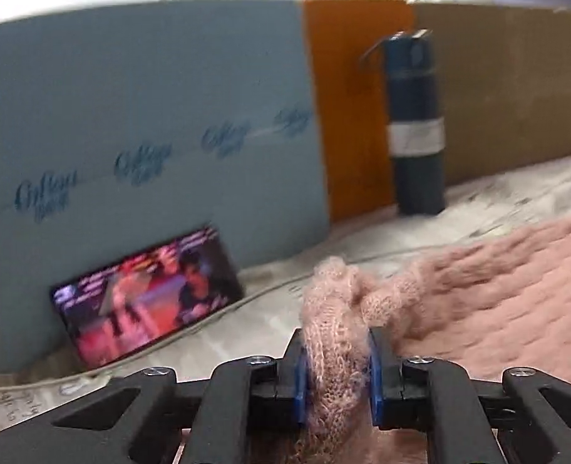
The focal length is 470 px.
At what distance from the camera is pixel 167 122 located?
1.268 ft

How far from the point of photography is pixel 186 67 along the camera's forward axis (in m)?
0.391

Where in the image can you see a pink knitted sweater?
[524, 289]

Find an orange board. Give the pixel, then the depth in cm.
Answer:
(354, 96), 56.6 cm

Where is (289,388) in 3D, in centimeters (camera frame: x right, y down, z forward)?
(0.0, 3.6, 10.5)

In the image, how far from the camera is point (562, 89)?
2.311ft

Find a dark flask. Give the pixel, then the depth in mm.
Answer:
(414, 126), 525 mm

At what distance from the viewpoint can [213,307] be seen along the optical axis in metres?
0.394

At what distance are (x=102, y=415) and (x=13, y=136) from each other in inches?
11.46

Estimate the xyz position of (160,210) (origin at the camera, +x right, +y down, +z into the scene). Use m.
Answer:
(-0.107, -0.018, 0.392)

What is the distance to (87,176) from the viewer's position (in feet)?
1.132

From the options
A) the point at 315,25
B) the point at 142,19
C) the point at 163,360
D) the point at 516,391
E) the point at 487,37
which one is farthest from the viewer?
the point at 487,37

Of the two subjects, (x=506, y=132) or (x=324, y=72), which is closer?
(x=324, y=72)

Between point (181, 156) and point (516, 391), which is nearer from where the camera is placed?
point (516, 391)

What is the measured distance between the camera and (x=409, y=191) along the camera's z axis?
1.812 feet

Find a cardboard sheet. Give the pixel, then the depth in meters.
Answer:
(504,82), 0.661 meters

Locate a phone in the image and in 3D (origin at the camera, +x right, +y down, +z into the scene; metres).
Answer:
[149, 296], at (-0.111, 0.052, 0.367)

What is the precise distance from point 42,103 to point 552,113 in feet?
2.531

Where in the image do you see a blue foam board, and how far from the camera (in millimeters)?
(92, 146), 345 millimeters

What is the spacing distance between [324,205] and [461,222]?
0.156m

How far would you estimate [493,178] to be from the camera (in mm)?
650

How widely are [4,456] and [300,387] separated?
6.9 centimetres

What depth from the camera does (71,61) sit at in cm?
32.1
